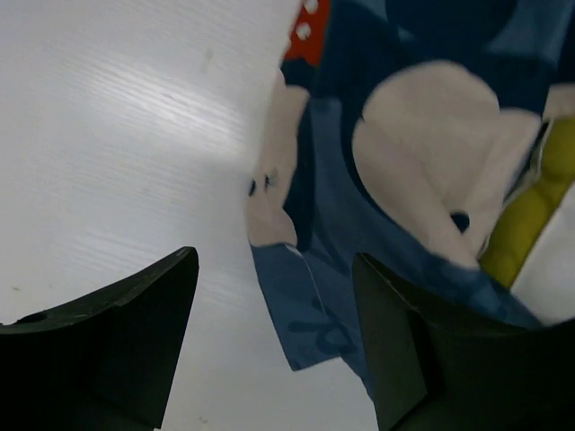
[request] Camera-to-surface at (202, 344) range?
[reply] 11.4 in.
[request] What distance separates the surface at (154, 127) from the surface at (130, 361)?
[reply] 7.6 in.
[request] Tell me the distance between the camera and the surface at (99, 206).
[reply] 10.1 in.
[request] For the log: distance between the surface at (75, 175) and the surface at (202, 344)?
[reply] 6.4 in.
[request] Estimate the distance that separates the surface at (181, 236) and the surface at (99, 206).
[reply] 2.5 in.
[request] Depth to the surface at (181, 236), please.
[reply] 10.5 in.
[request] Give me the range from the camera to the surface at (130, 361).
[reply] 3.5 in.
